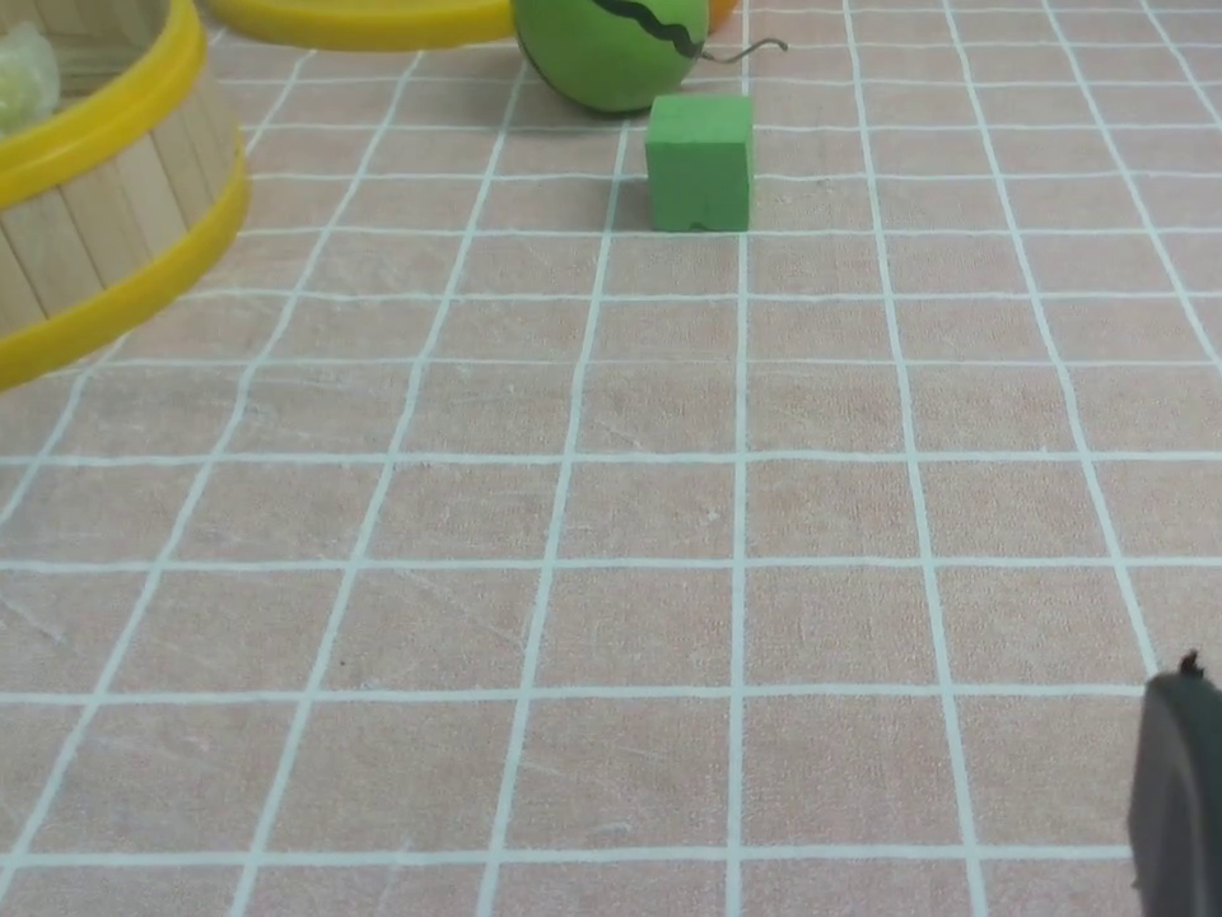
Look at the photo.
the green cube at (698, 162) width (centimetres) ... 3.5
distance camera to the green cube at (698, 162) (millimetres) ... 387
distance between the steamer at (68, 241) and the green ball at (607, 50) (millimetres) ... 194
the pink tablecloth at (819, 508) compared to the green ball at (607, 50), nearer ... pink tablecloth
